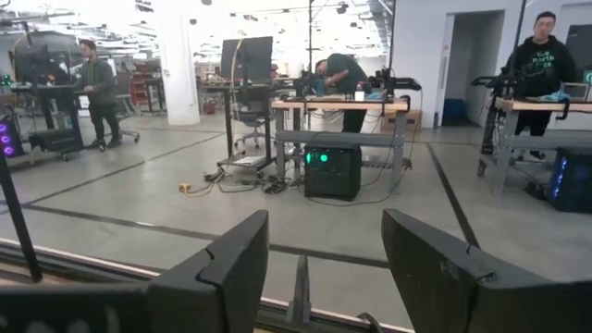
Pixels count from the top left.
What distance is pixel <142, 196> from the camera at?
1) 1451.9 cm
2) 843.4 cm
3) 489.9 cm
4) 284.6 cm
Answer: 4
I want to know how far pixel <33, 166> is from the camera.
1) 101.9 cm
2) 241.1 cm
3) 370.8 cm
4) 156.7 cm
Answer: 3
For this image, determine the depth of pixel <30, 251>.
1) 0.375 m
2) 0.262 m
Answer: 1
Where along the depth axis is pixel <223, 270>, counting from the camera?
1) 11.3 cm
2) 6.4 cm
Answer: 2
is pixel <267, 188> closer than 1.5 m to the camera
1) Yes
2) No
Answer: 2
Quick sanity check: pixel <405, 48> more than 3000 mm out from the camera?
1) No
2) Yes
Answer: 2
